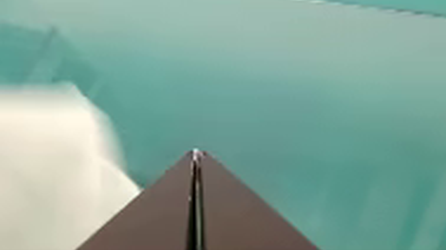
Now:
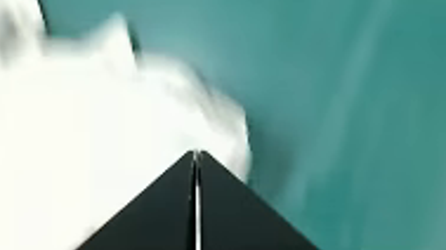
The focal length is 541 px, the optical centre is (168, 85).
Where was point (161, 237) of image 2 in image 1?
on the gripper
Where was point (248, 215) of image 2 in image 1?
on the gripper
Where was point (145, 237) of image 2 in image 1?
on the gripper
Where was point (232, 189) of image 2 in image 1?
on the gripper
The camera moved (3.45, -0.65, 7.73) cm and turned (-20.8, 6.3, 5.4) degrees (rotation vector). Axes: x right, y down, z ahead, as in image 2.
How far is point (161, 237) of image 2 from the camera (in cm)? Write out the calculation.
In image 1: it moves with the camera, so can't triangulate
Depth by eye ~ 11.0 cm
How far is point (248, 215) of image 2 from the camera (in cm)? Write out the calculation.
In image 1: it moves with the camera, so can't triangulate
Depth by eye ~ 12.2 cm
